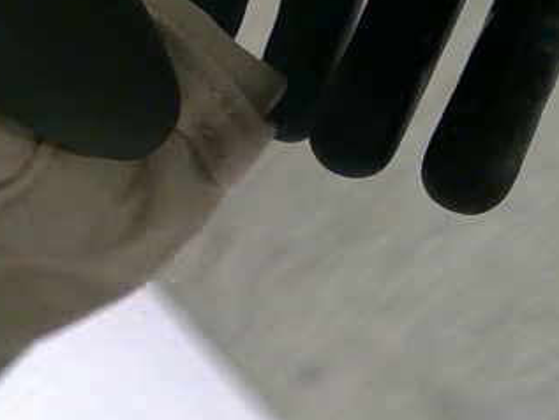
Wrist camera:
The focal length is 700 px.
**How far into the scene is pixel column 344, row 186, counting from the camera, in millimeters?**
around 741 mm

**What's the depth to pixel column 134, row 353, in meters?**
around 0.740 m

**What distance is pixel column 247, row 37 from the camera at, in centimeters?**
around 77.9 cm

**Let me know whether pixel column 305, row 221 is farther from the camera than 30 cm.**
yes

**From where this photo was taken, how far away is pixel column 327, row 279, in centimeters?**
around 74.7 cm

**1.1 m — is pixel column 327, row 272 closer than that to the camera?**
yes

